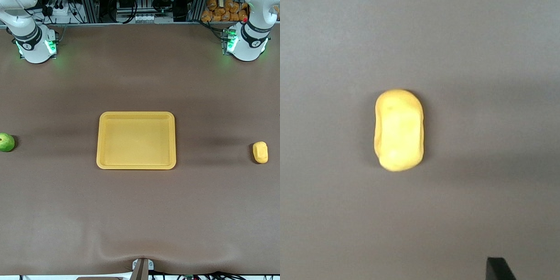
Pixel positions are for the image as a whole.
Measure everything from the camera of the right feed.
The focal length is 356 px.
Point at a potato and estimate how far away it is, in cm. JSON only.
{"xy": [400, 130], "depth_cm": 36.6}
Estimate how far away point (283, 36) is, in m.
0.405
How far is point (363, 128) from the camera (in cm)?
42.5
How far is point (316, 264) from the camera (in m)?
0.465
